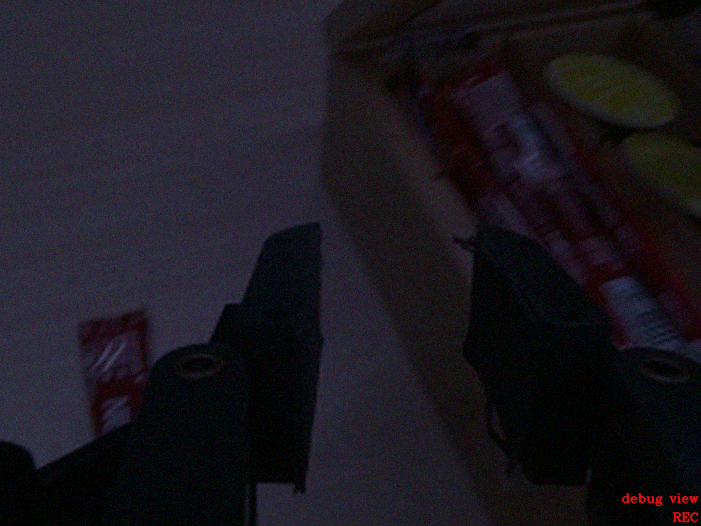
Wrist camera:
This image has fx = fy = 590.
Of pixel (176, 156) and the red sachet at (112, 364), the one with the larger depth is pixel (176, 156).
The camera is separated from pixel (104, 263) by 0.255 metres.
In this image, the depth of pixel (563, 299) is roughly 0.079 metres.
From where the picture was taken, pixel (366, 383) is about 0.231 metres away.
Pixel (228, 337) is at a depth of 0.078 metres.
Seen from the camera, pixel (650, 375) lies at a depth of 0.069 metres.
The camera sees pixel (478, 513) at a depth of 0.205 metres.
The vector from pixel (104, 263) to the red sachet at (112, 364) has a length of 0.055 metres.
